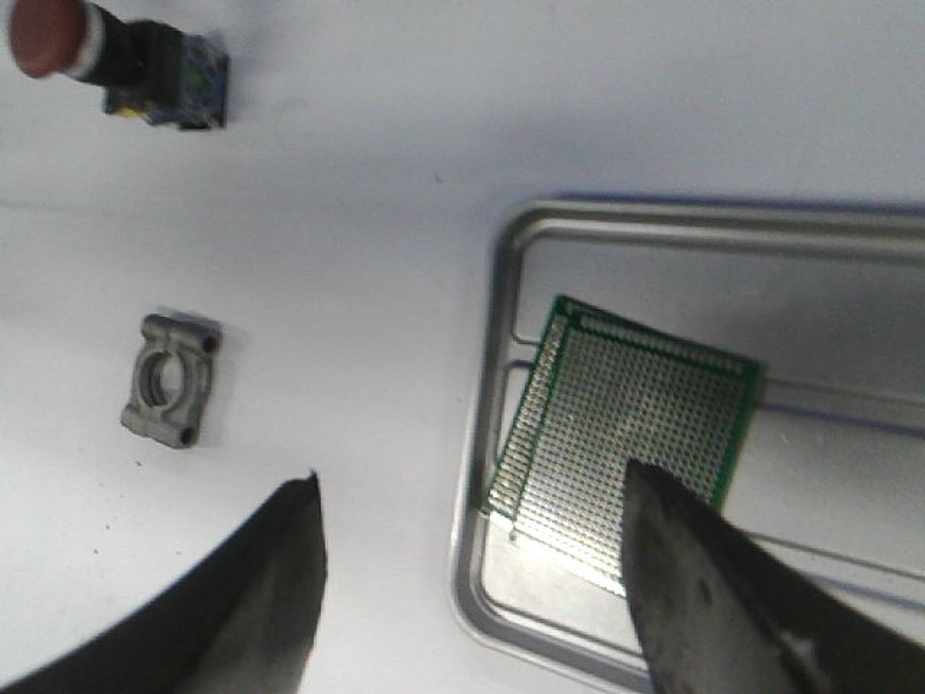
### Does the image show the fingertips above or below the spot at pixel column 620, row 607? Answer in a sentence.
The fingertips appear above the spot at pixel column 620, row 607 in the image.

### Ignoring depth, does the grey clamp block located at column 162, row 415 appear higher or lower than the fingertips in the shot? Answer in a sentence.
The grey clamp block located at column 162, row 415 is higher in the shot.

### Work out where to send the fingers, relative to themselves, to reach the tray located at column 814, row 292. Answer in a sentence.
It's 96 millimetres to the right, 10 millimetres up and 95 millimetres forward.

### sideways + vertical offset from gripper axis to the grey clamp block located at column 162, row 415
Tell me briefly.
You'd move 132 millimetres to the left and 72 millimetres down.

